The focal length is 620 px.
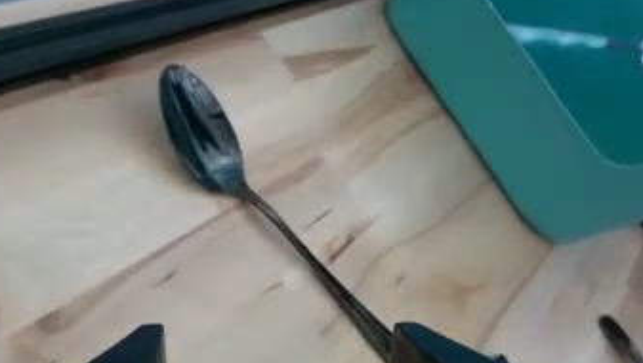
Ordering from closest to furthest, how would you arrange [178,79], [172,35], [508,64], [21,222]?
[21,222]
[178,79]
[172,35]
[508,64]

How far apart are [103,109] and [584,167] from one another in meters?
0.31

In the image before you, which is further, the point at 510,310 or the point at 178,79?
the point at 510,310

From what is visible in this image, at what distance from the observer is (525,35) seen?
1.975 feet

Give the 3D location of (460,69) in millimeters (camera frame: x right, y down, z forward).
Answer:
(97, -79, 475)

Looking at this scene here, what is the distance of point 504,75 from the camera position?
45.5 cm

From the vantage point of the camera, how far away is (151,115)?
0.31 m

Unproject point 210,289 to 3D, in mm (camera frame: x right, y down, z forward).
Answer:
(-51, 50, 280)

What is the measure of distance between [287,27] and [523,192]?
0.680ft

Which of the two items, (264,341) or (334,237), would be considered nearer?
(264,341)

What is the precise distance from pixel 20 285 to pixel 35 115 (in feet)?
0.27

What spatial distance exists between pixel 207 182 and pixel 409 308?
141mm

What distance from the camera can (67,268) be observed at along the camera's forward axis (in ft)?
0.79

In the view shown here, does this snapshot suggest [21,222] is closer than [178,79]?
Yes

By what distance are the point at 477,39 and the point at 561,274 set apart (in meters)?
0.18

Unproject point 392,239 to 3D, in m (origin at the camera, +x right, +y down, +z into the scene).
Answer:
(0.041, 0.036, 0.381)

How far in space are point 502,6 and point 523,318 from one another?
0.31m

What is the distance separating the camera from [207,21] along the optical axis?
36.5cm

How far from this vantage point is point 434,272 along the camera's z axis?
1.280ft

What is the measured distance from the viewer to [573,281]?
1.609 ft

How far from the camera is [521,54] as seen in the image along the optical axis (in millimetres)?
442

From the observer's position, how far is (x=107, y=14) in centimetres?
29.9

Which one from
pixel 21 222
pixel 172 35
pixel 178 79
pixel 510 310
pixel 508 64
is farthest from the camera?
pixel 508 64
